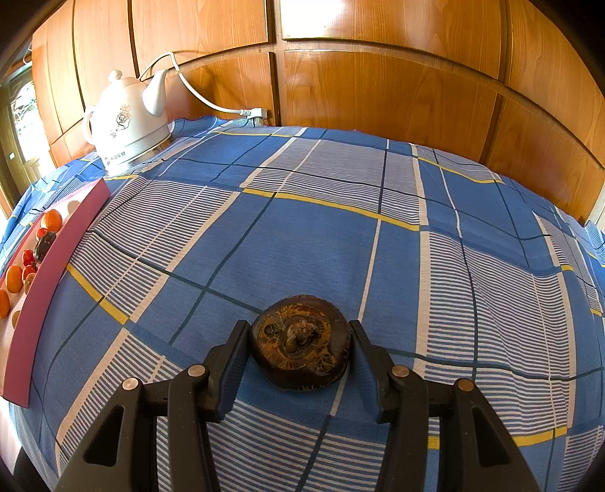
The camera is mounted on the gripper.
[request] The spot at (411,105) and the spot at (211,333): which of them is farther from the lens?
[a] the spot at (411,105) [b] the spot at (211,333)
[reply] a
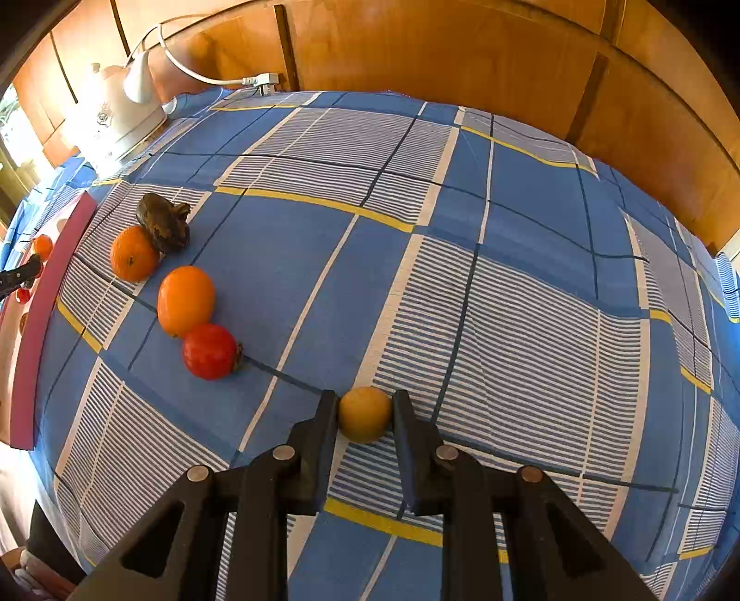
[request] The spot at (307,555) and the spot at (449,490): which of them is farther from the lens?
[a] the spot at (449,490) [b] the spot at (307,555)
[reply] b
